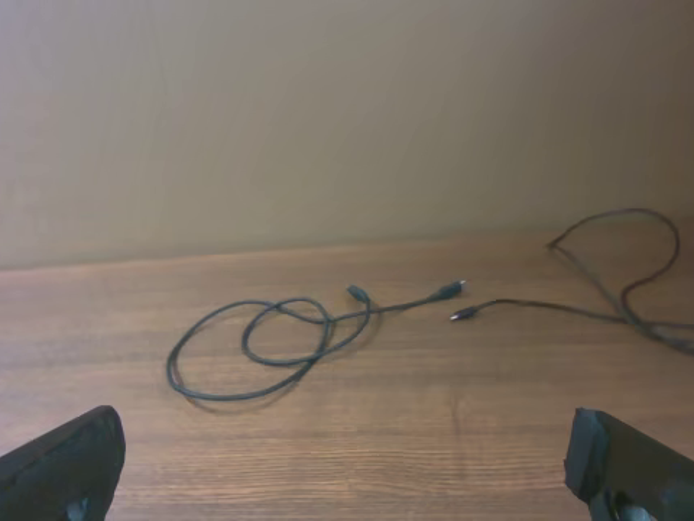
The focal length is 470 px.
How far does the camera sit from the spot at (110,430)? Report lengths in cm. 8.9 cm
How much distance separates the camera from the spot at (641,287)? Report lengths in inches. 18.6 in
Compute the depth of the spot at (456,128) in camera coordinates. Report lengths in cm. 57.6 cm
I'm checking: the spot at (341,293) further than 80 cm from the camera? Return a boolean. false
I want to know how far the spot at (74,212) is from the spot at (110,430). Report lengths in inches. 25.3 in
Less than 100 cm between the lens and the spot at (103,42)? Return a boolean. true
